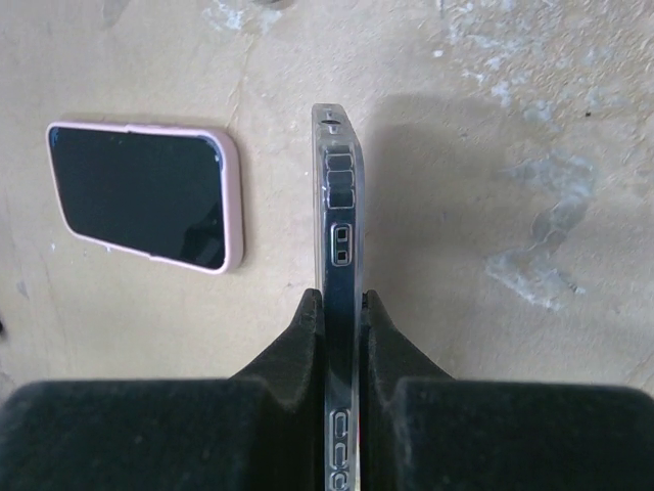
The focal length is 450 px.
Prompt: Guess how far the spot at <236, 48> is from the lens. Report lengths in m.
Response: The spot at <236, 48> sits 0.207 m from the camera.

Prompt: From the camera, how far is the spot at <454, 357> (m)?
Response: The depth of the spot at <454, 357> is 0.195 m.

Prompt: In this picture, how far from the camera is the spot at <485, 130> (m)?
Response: From where the picture was taken, the spot at <485, 130> is about 0.161 m away.

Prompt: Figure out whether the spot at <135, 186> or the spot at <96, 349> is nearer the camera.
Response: Depth-wise, of the spot at <96, 349> and the spot at <135, 186>, the nearer is the spot at <135, 186>.

